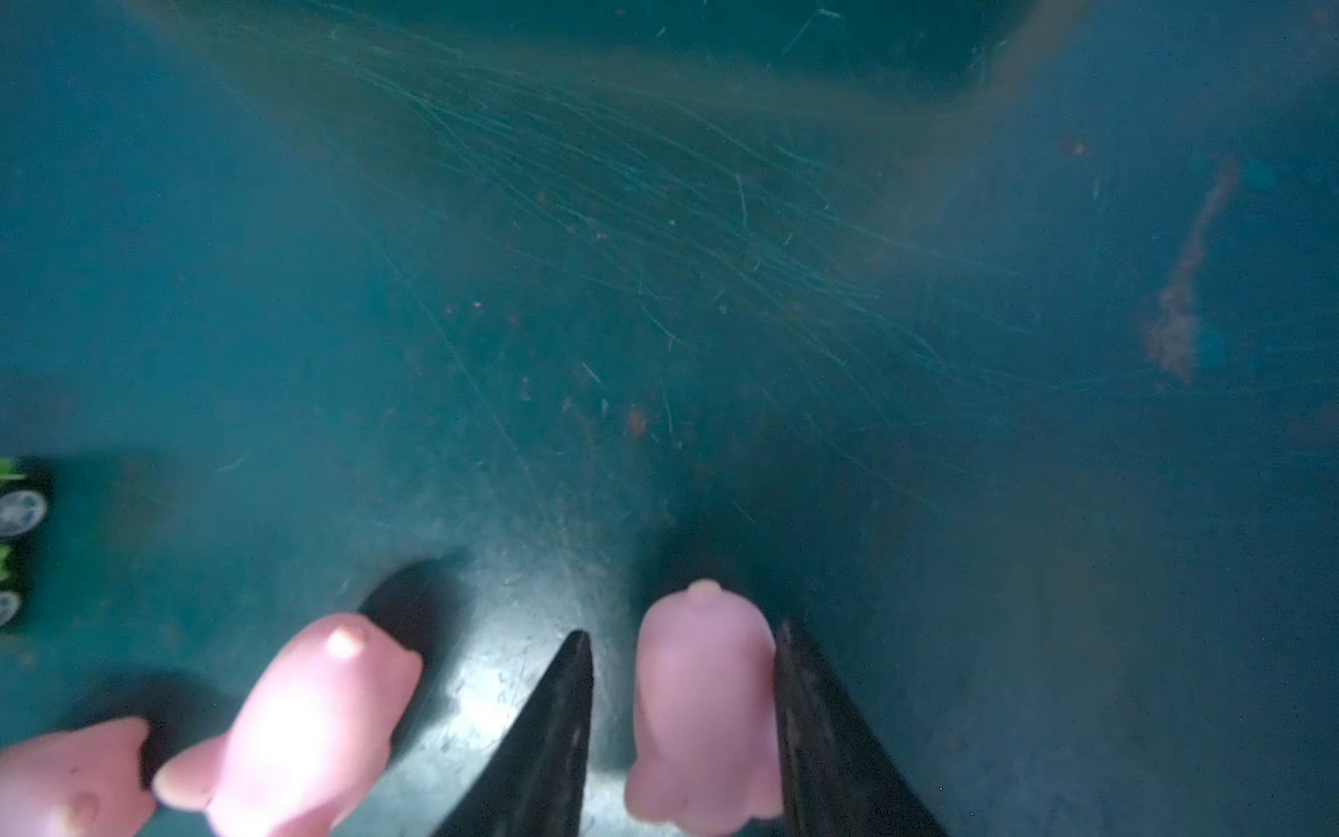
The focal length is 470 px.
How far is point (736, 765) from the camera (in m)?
0.075
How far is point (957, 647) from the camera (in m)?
0.110
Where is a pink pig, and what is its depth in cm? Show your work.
Location: (286, 774)
Endpoints: (252, 690), (361, 800)
Apparent size = sqrt((361 - 252)**2 + (800 - 690)**2) = 155 px
Physical size ~ 3.2 cm
Depth = focal length * physical size / apparent size = 470 * 3.2 / 155 = 9.7 cm
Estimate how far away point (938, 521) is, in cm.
11.4
